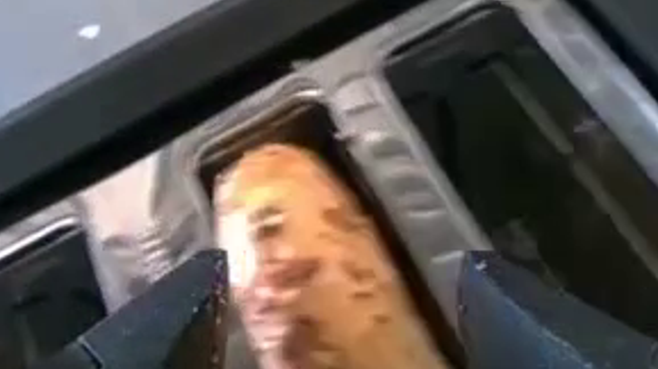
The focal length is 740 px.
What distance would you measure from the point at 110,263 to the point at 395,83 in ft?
0.23

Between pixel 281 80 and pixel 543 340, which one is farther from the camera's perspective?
pixel 281 80

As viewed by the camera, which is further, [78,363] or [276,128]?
[276,128]

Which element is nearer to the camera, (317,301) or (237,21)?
(317,301)

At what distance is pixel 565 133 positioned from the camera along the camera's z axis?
163mm

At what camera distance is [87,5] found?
1.67 meters

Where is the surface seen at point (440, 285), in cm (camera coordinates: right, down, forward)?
(1.9, 1.7, 12.7)

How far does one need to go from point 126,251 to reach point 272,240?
37mm

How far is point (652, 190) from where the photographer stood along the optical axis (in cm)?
14.0

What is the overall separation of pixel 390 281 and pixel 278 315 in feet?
0.07

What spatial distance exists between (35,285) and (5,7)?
5.860 ft

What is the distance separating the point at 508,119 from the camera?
0.19 m

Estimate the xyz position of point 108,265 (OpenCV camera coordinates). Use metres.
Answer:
(-0.045, 0.016, 0.147)

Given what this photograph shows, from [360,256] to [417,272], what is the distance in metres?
0.01

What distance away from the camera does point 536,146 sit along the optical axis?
0.592 feet

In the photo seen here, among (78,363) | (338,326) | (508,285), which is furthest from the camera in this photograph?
(338,326)

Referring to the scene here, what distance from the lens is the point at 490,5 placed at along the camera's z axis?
16.0 centimetres

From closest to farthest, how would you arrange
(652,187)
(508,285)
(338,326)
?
1. (508,285)
2. (338,326)
3. (652,187)

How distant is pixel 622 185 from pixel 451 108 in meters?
0.05

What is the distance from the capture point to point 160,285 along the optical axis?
0.297 ft

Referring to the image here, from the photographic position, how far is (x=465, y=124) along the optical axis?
18.6cm

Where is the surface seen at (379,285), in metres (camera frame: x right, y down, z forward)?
(0.008, 0.017, 0.124)

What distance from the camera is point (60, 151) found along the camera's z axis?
0.522 feet
